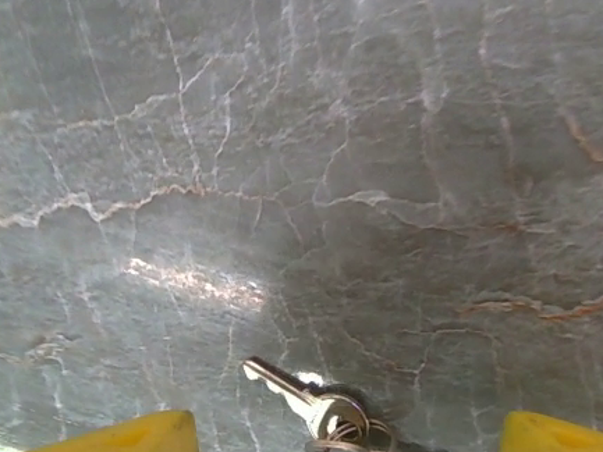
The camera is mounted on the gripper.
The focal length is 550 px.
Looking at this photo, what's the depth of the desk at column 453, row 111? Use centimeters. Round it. About 10 cm from the camera.
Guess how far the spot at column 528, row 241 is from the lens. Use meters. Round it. Roughly 0.10 m from the viewpoint.
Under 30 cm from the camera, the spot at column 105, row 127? yes
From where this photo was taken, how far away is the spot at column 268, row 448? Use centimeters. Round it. It's roughly 12 cm from the lens.
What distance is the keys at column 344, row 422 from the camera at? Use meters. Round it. I'd estimate 0.11 m.
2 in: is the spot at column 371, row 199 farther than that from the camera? yes
